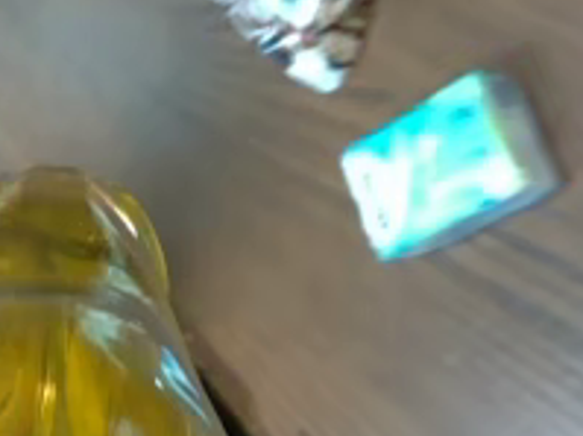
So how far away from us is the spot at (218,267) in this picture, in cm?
54 cm

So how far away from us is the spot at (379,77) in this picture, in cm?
45 cm

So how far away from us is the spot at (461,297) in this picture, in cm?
43 cm

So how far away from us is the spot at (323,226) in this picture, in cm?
48 cm

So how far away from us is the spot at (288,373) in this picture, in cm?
50 cm

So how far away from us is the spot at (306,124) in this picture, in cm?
48 cm

